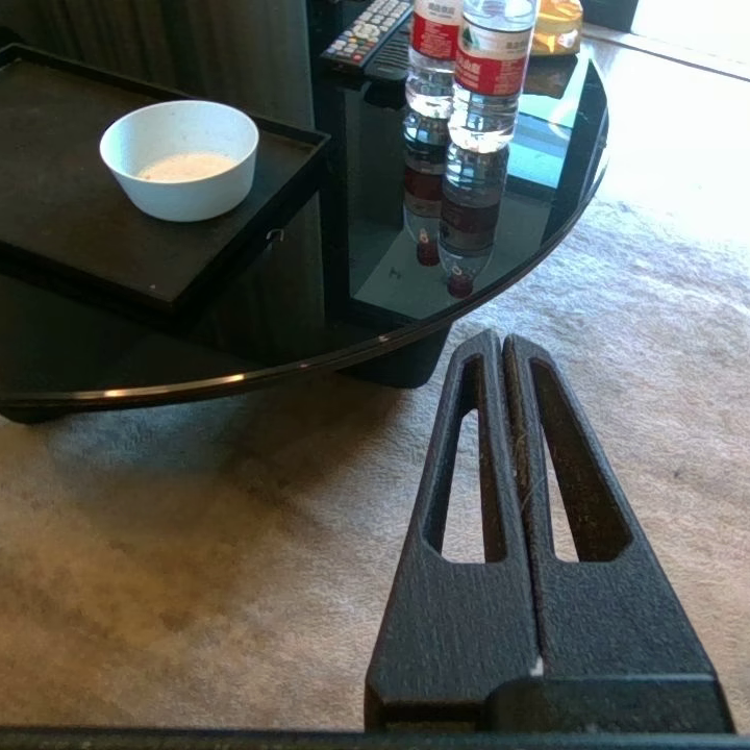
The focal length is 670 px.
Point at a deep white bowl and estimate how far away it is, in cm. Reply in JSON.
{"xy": [190, 126], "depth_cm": 57.2}
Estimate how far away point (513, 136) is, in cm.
66.5
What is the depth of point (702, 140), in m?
1.563
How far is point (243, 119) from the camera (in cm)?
56.2
